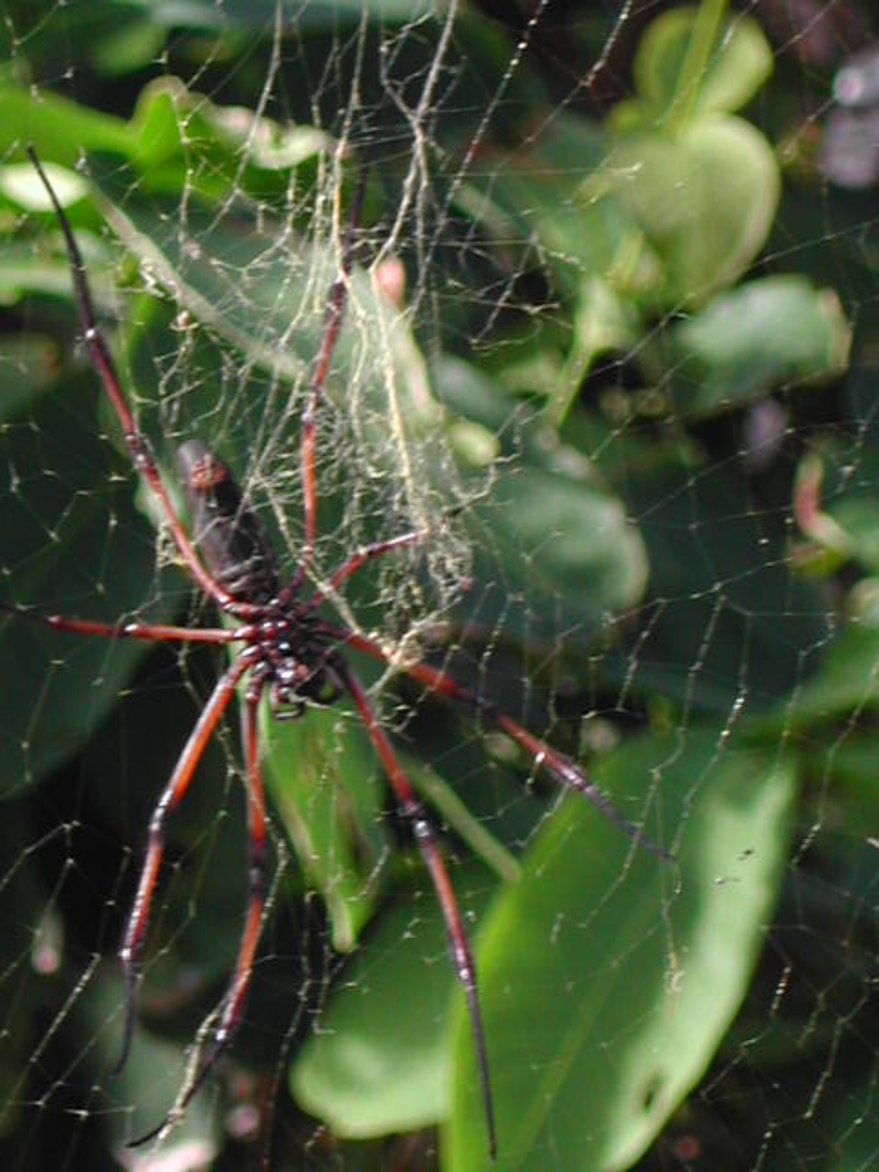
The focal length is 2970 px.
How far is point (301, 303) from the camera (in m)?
0.377
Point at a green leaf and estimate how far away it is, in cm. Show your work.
Position in the image: (623, 956)
Opposite edges: (506, 1169), (737, 748)
Span in the image = √((737 − 506)² + (1169 − 748)²) = 480 px
Physical span ≈ 5.8 cm
Distance from the camera = focal length × physical span / span in the image = 2970 × 5.8 / 480 = 35.9 cm
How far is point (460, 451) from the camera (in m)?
0.383
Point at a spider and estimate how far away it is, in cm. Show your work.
Position in the image: (279, 667)
Opposite edges: (30, 147), (491, 1150)
Span in the image = √((491 − 30)² + (1150 − 147)²) = 1104 px
Physical span ≈ 14.2 cm
Distance from the camera = focal length × physical span / span in the image = 2970 × 14.2 / 1104 = 38.2 cm
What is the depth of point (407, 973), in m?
0.376
